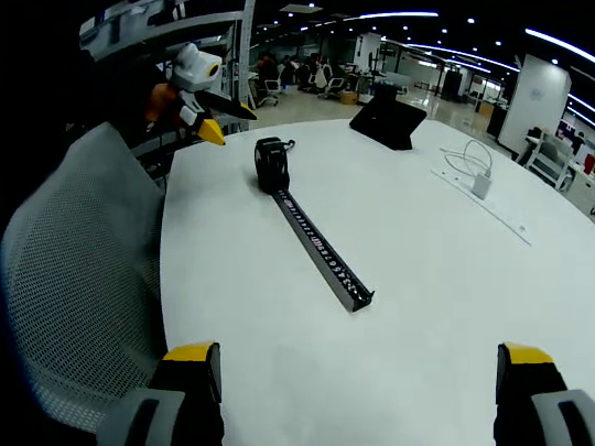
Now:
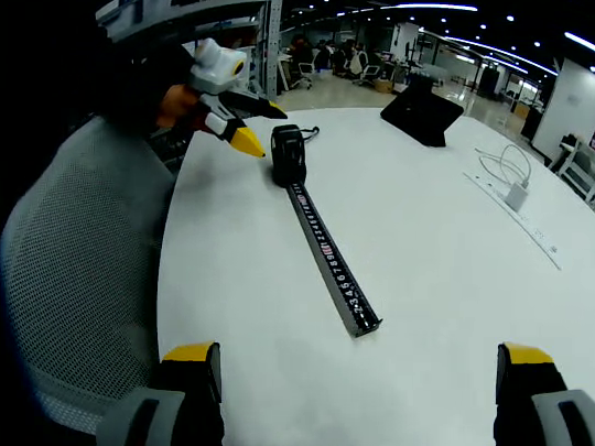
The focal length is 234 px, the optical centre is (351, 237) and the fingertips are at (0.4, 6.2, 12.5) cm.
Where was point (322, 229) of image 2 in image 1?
[310, 227]
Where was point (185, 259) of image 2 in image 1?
[184, 261]
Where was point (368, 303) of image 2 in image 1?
[360, 281]
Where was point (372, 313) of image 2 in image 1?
[365, 290]
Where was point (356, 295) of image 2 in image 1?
[348, 276]
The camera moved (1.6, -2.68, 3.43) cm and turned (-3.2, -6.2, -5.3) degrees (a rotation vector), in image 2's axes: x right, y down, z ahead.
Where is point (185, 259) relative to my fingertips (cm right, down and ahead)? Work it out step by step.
Same point in image 1: (184, 261)
Lens distortion: large, but it mostly cancels out here
Without the rotation = (184, 261) rotated by (3.2, 6.2, 5.3) degrees = (219, 233)
Disparity in x = 219 - 185 = 34 px
Pixels from centre = 219 - 351 = -132 px
Depth = (focal length · move right - pixels from centre · move ahead) / disparity = (234 · 1.6 - (-132) · 3.43) / 34 = (374.4 - (-452.76)) / 34 = 827.16 / 34 = 24.3 cm
Right of the camera ≈ -21.2 cm
Down from the camera ≈ 2.8 cm
Offset = (right, down, depth) - fingertips = (-21.2, 2.8, 24.3) - (0.4, 6.2, 12.5) = (-21.6, -3.4, 11.8) cm
If I closed now, would that point be between the fingertips? no
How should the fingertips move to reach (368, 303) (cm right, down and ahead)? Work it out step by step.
Same point in image 1: (360, 281)
Lens distortion: small
Without the rotation = (360, 281) rotated by (3.2, 6.2, 5.3) degrees = (382, 270)
Disparity in y = 270 - 303 = -33 px
Pixels from centre = 270 - 237 = 33 px
Depth = (focal length · move down - pixels from centre · move ahead) / disparity = (234 · (-2.68) - 33 · 3.43) / (-33) = (-627.12 - 113.19) / (-33) = -740.31 / (-33) = 22.4 cm
Right of the camera ≈ 1.7 cm
Down from the camera ≈ 6.5 cm
Offset = (right, down, depth) - fingertips = (1.7, 6.5, 22.4) - (0.4, 6.2, 12.5) = (1.3, 0.3, 9.9) cm
If I closed now, would that point be between the fingertips? no
